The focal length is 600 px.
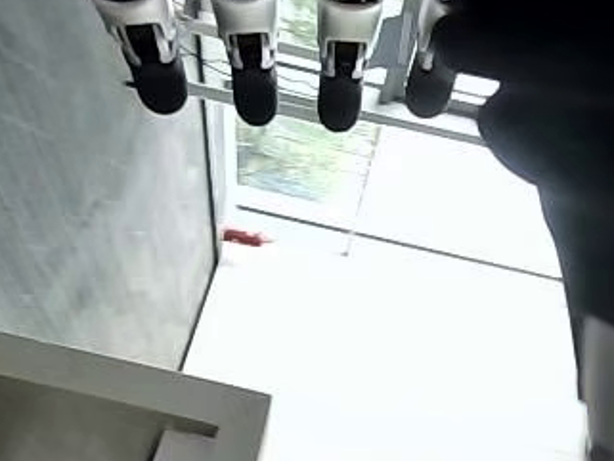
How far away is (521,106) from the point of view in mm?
66

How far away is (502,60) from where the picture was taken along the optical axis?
64 millimetres

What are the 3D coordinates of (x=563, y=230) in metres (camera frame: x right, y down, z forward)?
(0.031, 0.000, 0.071)

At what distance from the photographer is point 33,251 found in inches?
54.76

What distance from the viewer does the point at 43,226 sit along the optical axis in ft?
4.659

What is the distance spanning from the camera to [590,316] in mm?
76

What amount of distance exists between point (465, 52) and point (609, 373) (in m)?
0.048

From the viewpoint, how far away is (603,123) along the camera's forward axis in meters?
0.060

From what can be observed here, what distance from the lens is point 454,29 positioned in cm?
6.7

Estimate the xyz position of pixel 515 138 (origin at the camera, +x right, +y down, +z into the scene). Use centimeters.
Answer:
(2.4, -1.1, 6.8)

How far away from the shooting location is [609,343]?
0.076m

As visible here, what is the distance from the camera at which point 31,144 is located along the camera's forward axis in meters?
1.314

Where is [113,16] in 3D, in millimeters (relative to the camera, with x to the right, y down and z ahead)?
(-45, -50, 145)
